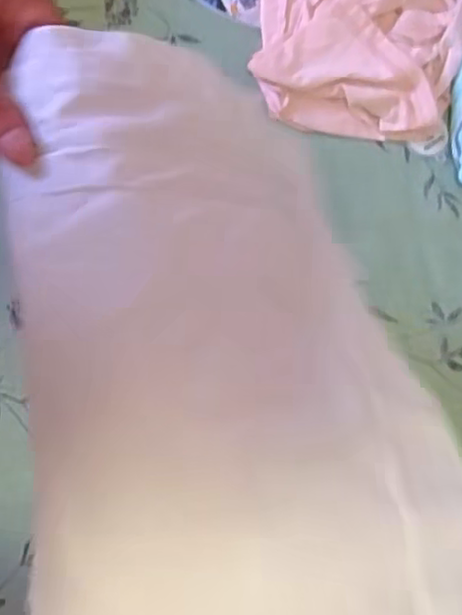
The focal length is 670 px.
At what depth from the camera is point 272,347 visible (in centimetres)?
23.9

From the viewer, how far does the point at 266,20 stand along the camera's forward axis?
58.4 centimetres

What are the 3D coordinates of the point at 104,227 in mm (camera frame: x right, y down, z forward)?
(-44, -28, 224)

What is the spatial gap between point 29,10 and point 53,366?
5.27 inches

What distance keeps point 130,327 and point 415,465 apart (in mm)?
111

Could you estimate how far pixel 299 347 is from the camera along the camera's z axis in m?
0.244

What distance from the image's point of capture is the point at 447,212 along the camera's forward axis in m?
0.598

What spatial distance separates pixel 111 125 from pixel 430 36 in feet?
1.459

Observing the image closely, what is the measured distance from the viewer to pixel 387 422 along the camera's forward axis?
0.252 m

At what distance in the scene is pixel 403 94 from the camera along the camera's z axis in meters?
0.570

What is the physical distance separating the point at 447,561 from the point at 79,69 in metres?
0.212

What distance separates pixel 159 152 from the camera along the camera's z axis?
0.767 feet

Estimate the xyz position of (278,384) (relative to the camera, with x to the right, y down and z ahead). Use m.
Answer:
(0.015, 0.025, 0.235)

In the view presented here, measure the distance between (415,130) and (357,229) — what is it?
0.103 meters

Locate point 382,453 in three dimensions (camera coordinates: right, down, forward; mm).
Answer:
(50, 48, 244)

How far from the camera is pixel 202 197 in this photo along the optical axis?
240 mm

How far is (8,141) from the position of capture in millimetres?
231
